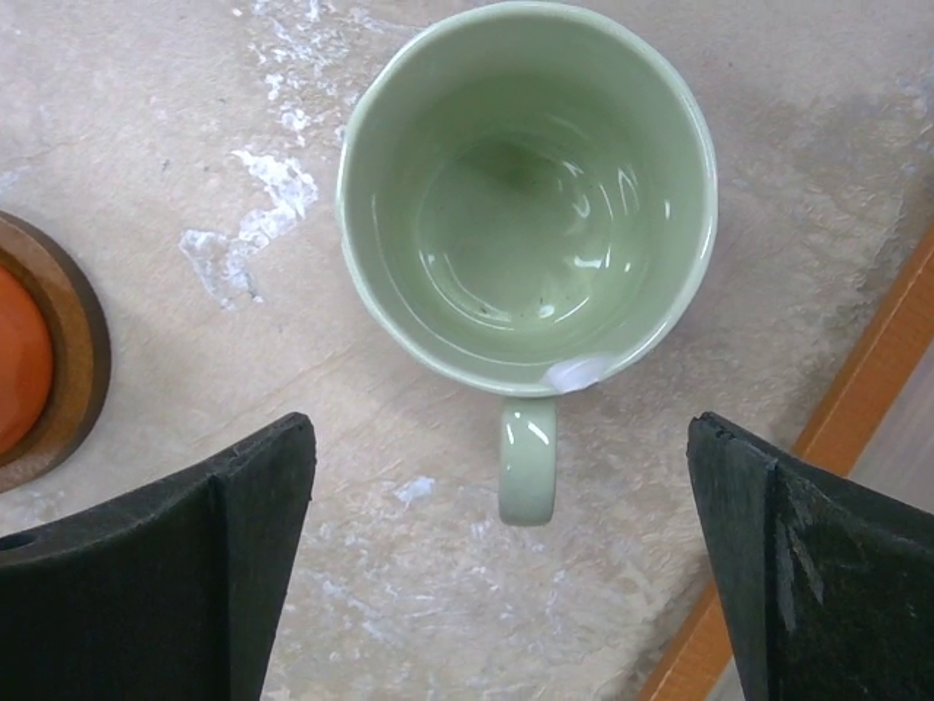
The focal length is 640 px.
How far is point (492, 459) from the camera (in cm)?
24.7
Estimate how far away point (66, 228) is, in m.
0.23
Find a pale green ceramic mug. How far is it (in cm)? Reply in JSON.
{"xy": [529, 174], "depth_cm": 22.6}
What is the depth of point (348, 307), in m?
0.24
